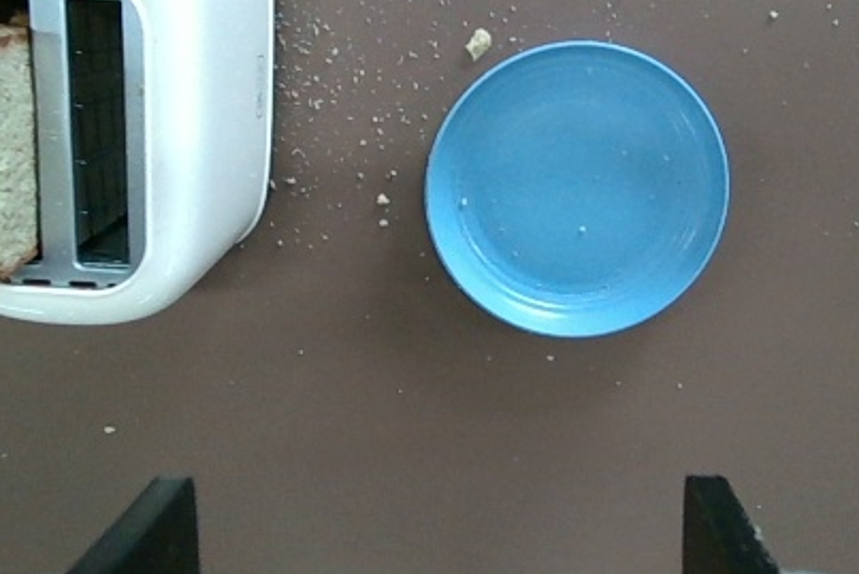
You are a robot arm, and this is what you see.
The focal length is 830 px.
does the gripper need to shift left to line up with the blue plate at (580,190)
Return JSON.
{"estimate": false}
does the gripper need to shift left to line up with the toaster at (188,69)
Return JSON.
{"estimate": true}
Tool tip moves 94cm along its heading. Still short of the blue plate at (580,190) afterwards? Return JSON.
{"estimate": false}
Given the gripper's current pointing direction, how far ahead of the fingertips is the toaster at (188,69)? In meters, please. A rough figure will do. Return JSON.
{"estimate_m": 0.22}
